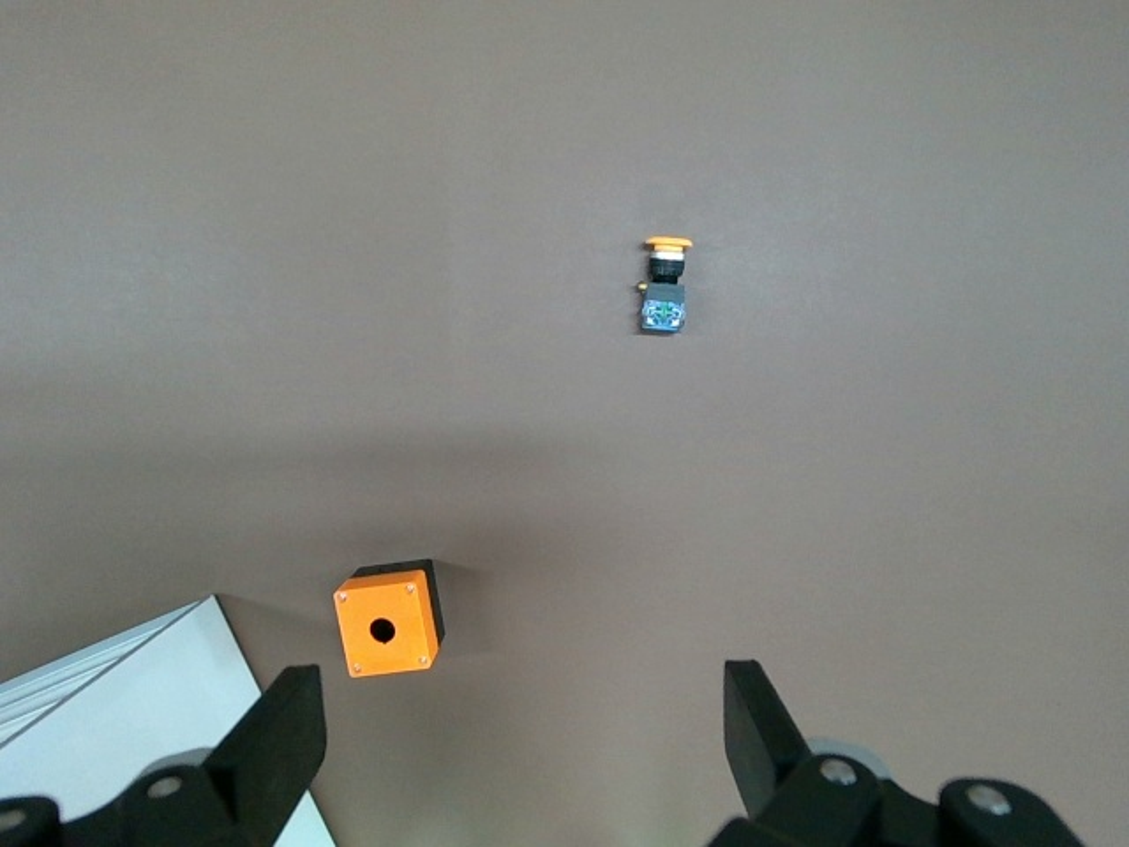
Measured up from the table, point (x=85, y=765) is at 0.204 m.
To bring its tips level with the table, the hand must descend 0.449 m.
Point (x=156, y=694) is 0.125 m above the table.
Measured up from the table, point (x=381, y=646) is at 0.062 m.
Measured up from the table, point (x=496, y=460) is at 0.000 m.
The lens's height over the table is 0.603 m.
